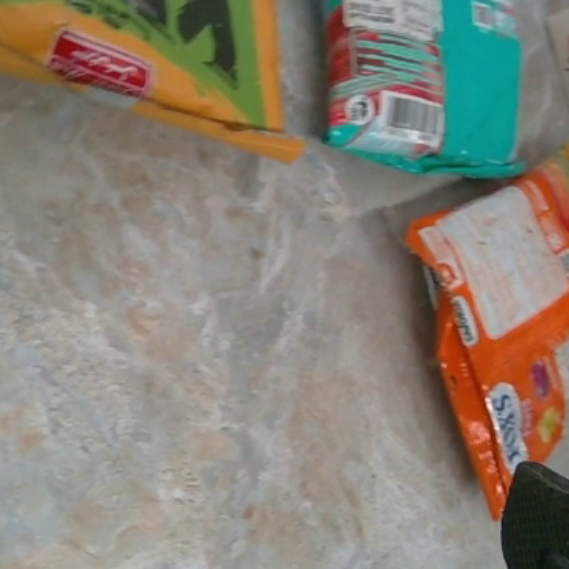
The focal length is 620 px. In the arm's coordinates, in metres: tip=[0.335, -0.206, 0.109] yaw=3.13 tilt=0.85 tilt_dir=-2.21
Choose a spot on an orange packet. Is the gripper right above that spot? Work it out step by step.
Orange packet: pixel (535, 324)
Spot straight below the gripper: (30, 449)
Error right in the picture ≈ 0.217 m
Error up in the picture ≈ 0.047 m
Picture right, in the arm's axes = (cos(yaw), sin(yaw)) = (cos(3.13), sin(3.13)) = (-1.000, 0.012)
Picture up, in the arm's axes = (-sin(yaw), cos(yaw)) = (-0.012, -1.000)
Move = error right * picture right + error up * picture up = 0.217 * (-1.000, 0.012) + 0.047 * (-0.012, -1.000) = (-0.218, -0.044) m
Target = tip + move = (0.335, -0.206) + (-0.218, -0.044) = (0.117, -0.250) m
Length of the move = sqrt((-0.218)^2 + (-0.044)^2) = 0.222 m
Lined up (within 0.02 m)? 0.222 >= 0.02, so no
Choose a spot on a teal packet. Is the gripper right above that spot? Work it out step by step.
Teal packet: pixel (416, 10)
Spot straight below the gripper: (30, 449)
Error right in the picture ≈ 0.140 m
Error up in the picture ≈ 0.173 m
Picture right, in the arm's axes = (cos(yaw), sin(yaw)) = (cos(3.13), sin(3.13)) = (-1.000, 0.012)
Picture up, in the arm's axes = (-sin(yaw), cos(yaw)) = (-0.012, -1.000)
Move = error right * picture right + error up * picture up = 0.140 * (-1.000, 0.012) + 0.173 * (-0.012, -1.000) = (-0.142, -0.171) m
Target = tip + move = (0.335, -0.206) + (-0.142, -0.171) = (0.193, -0.377) m
Length of the move = sqrt((-0.142)^2 + (-0.171)^2) = 0.222 m
Lined up (within 0.02 m)? 0.222 >= 0.02, so no
